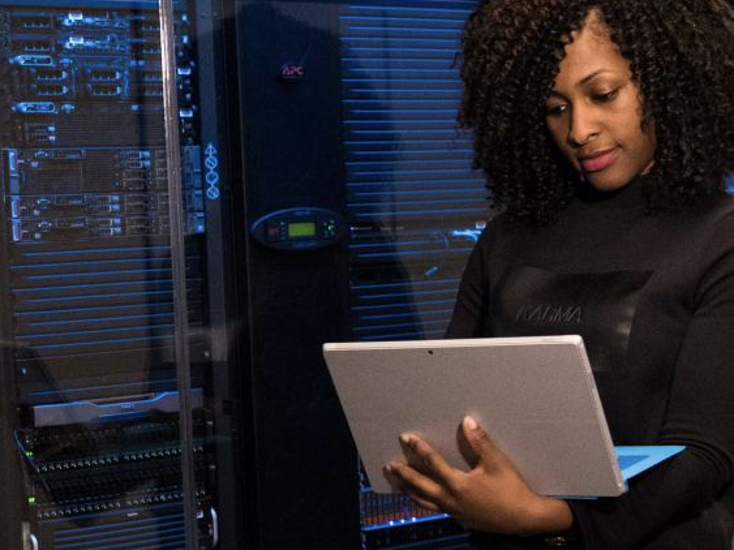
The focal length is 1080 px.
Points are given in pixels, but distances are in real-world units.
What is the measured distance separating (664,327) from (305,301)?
3.96 ft

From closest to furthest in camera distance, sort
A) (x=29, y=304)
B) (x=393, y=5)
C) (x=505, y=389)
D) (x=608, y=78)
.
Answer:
(x=505, y=389) → (x=608, y=78) → (x=29, y=304) → (x=393, y=5)

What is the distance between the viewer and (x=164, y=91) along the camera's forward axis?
88.0 inches

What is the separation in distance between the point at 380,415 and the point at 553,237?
1.15 ft

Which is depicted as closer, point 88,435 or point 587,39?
point 587,39

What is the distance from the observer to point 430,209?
8.33 ft

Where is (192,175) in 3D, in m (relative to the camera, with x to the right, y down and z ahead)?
(-0.37, -0.21, 2.27)

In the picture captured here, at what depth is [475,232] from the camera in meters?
2.61

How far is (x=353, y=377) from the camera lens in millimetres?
1216

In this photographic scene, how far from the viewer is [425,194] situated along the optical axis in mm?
2528

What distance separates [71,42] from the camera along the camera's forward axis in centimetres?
216

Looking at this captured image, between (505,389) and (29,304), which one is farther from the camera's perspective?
(29,304)

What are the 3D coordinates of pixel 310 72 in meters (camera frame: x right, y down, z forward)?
(-0.12, -0.44, 2.37)

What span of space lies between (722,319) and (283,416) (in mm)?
1279

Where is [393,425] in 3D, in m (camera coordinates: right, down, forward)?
(0.03, 0.17, 1.22)

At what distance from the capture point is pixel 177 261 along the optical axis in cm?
223

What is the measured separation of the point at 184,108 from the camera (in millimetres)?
2277

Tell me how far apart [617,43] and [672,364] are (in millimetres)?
401

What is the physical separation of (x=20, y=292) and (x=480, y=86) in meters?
1.10

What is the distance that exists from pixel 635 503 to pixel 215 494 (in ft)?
4.25

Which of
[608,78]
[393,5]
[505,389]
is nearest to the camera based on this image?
[505,389]

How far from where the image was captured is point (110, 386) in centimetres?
218

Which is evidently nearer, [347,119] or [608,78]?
[608,78]
